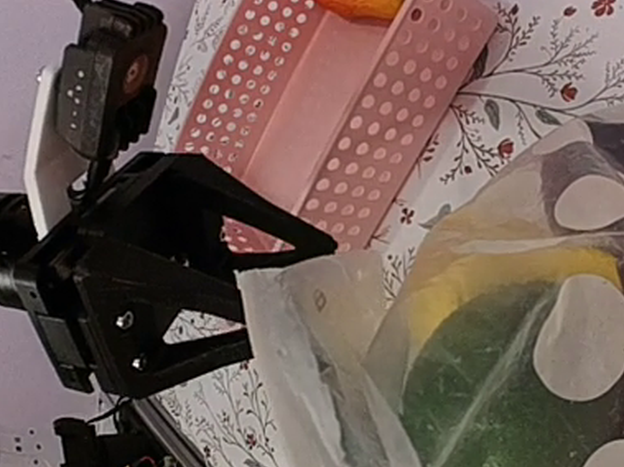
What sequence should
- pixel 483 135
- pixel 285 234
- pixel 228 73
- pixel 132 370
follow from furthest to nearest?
pixel 228 73 > pixel 483 135 > pixel 285 234 > pixel 132 370

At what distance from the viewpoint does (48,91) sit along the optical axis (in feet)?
0.58

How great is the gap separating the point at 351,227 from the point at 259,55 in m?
0.20

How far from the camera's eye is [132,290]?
185mm

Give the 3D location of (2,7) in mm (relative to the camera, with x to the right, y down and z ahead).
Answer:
(-428, -313, 654)

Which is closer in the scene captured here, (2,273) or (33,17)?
(2,273)

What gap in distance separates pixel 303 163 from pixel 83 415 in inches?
25.01

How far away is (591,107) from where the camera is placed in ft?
0.93

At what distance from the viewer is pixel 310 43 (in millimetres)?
502

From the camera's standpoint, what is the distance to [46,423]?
817 millimetres

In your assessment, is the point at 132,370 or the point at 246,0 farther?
the point at 246,0

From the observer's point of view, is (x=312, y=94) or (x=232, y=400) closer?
(x=312, y=94)

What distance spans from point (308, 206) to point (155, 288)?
0.18 meters

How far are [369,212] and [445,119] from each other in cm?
8.3

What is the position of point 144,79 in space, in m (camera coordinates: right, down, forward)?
(-0.063, -0.057, 0.199)

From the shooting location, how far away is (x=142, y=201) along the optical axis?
222mm

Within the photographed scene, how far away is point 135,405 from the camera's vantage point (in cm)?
71.8

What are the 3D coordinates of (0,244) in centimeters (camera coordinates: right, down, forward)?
(-13.8, 0.2, 22.4)

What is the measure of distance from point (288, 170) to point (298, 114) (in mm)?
52

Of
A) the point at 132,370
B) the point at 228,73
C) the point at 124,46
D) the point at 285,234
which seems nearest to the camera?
the point at 124,46

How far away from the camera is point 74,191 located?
21.4 centimetres

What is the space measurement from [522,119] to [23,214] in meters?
0.28

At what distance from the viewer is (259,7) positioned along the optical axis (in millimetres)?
462
